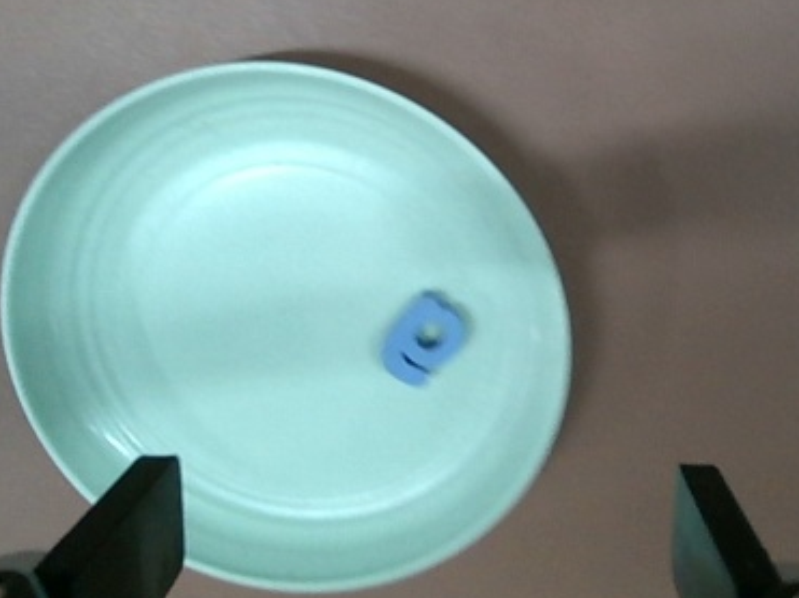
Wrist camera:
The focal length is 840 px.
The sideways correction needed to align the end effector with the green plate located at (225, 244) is 0.08 m to the left.
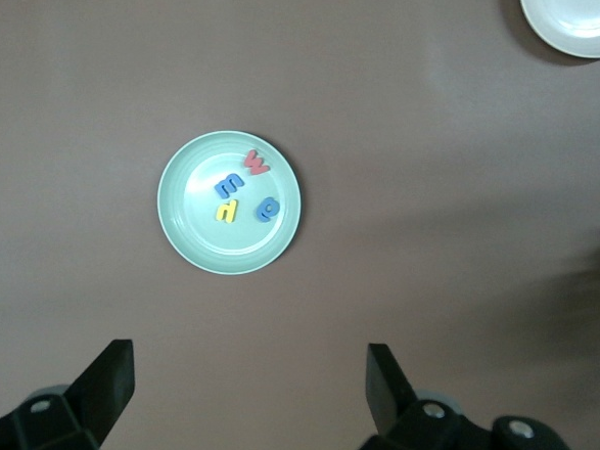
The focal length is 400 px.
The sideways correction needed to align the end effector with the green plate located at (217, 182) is 0.07 m to the left.
